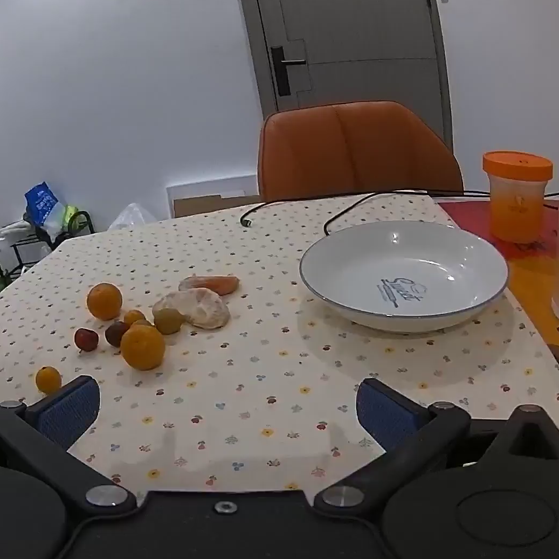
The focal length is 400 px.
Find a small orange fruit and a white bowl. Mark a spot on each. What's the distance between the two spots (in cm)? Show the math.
Small orange fruit: pixel (105, 298), depth ≈ 43.1 cm
White bowl: pixel (392, 276), depth ≈ 40.0 cm
Gap in the image plane ≈ 30.9 cm
Depth gap = 43.1 - 40.0 = 3.1 cm
Distance = √(gap in the image plane² + depth gap²) = √(30.9² + 3.1²) = 31.1 cm
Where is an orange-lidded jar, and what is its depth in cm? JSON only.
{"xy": [518, 177], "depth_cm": 38.3}
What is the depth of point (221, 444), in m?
0.26
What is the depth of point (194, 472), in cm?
24.0
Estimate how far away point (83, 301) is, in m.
0.50
